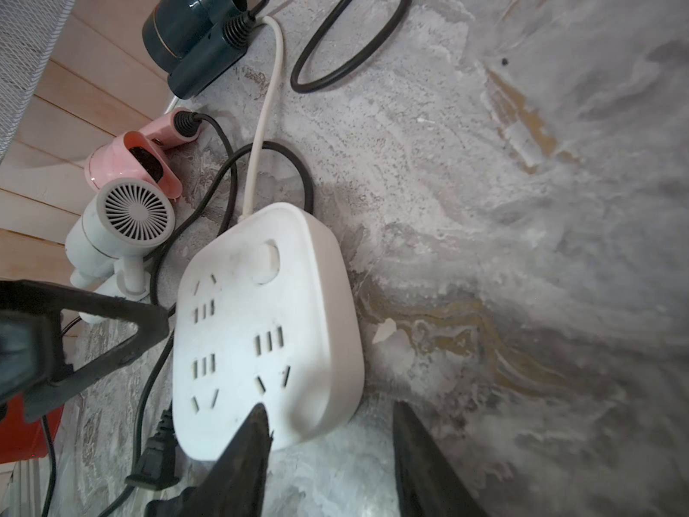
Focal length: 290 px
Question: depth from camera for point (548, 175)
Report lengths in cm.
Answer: Depth: 10.1 cm.

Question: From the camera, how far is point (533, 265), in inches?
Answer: Somewhere near 3.8 in.

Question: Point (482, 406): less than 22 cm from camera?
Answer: Yes

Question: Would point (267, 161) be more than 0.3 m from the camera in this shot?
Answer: No

